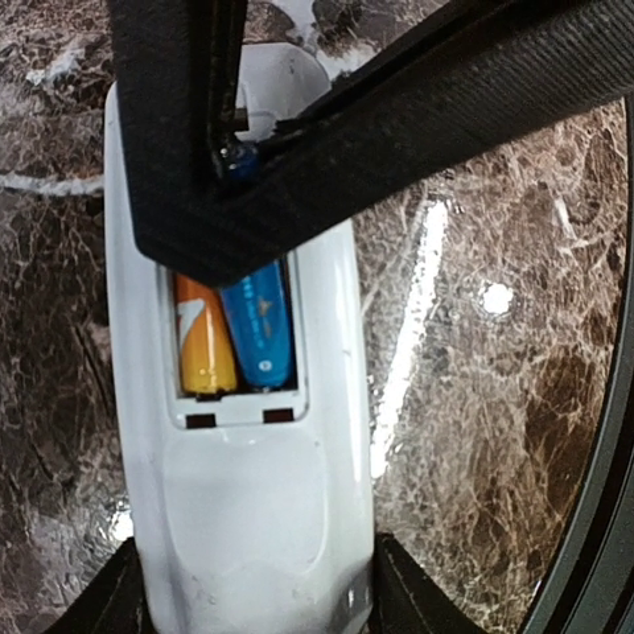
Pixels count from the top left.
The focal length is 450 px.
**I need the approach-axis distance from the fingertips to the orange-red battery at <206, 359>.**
0.3 inches.

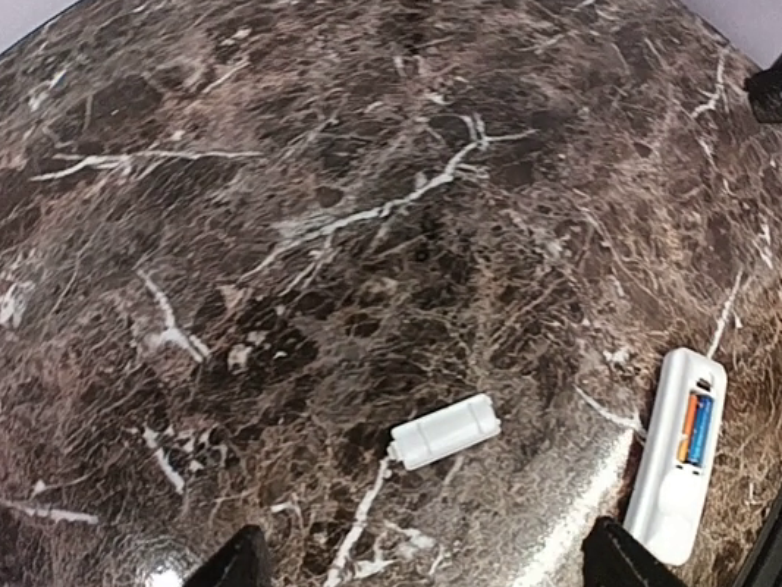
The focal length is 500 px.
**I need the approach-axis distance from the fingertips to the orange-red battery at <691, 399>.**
6.2 inches.

